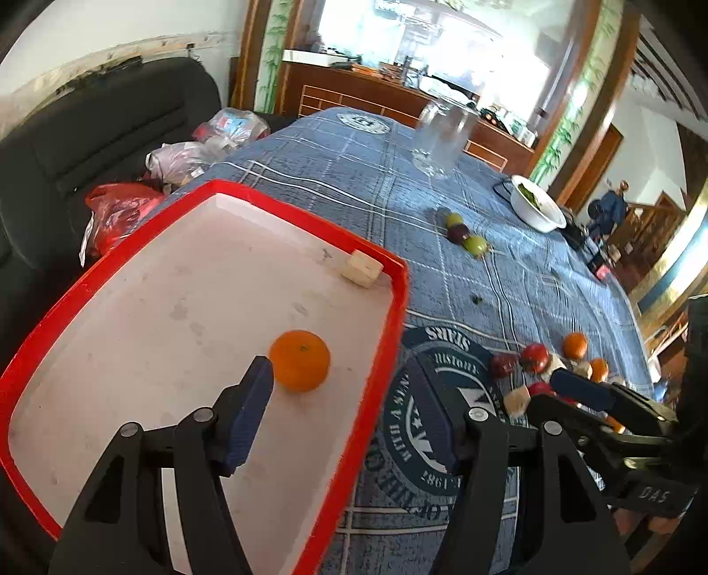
what depth is pixel (x=359, y=230) at
I need it in cm. A rough figure will do.
28

Need the closer of pixel (x=159, y=113) and pixel (x=297, y=96) to the camera.
pixel (x=159, y=113)

What's the camera's distance to pixel (x=468, y=363), in cm? A rough figure will do.
20

I'm trying to figure out if pixel (x=324, y=126) or pixel (x=379, y=449) is closer to the camera. Which?
pixel (x=379, y=449)

